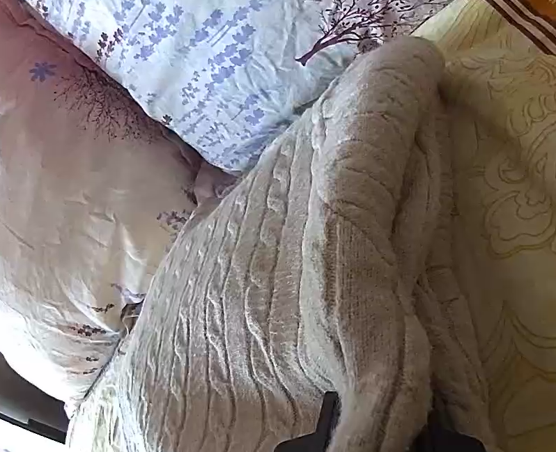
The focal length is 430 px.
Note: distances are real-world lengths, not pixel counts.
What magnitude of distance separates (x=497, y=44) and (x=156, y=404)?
0.244 meters

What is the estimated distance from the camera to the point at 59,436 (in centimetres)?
99.2

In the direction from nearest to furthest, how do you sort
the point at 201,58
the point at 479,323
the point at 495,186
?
the point at 479,323 < the point at 495,186 < the point at 201,58

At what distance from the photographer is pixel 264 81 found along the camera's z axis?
11.44 inches

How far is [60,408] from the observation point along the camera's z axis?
3.326 ft

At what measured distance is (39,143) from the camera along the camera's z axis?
34.8 cm

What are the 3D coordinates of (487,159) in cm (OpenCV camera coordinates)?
(8.4, -3.0, 16.0)

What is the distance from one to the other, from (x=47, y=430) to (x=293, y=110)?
113.2 centimetres

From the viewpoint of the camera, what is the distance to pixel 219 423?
0.138 m

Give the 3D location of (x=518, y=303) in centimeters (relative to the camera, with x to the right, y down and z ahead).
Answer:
(7.3, 2.3, 11.6)

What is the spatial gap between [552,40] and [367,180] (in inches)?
5.18

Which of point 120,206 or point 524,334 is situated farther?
point 120,206

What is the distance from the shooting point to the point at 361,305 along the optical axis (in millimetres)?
97

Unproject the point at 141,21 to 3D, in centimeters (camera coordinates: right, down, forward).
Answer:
(-10.3, -14.4, 26.9)

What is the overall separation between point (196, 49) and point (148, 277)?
23.8 centimetres

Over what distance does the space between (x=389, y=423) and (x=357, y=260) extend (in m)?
0.041

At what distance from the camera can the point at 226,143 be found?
0.342 metres

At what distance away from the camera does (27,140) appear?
34.4 centimetres

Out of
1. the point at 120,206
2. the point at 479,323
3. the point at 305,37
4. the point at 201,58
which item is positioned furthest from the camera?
the point at 120,206

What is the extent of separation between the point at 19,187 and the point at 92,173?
0.082 m

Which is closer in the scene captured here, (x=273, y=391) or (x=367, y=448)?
(x=367, y=448)

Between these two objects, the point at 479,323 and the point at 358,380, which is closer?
the point at 358,380

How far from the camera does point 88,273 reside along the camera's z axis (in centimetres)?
41.4
